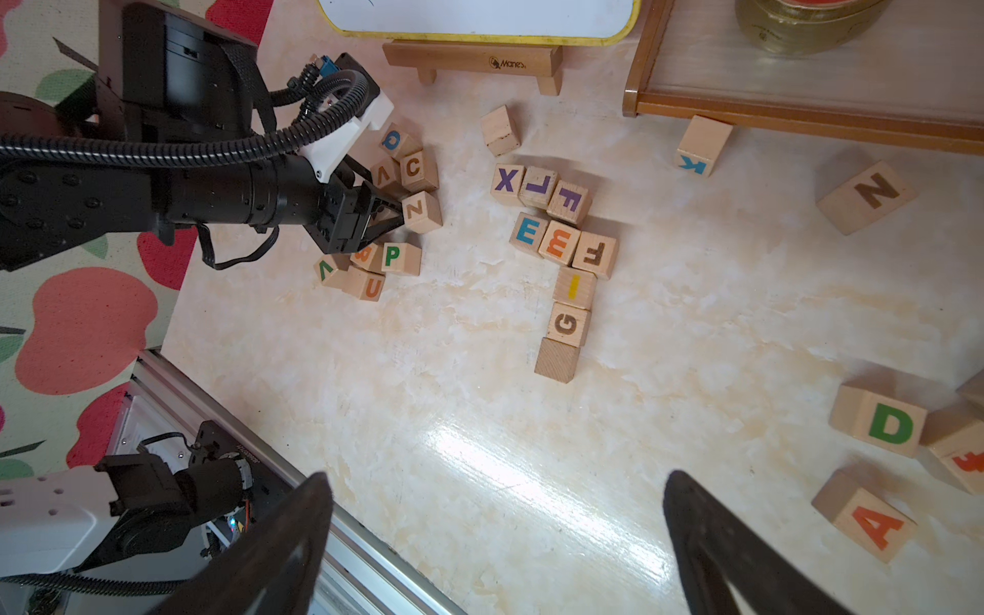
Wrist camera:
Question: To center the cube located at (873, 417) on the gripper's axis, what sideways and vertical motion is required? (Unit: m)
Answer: right 0.235 metres / down 0.069 metres

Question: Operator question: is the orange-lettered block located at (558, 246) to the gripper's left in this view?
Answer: no

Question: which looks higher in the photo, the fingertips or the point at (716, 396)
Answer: the point at (716, 396)

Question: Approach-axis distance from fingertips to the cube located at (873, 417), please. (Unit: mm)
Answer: 100 millimetres

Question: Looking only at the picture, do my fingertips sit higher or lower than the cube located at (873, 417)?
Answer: lower

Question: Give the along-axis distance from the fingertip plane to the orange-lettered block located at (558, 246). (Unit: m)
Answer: 0.224 metres

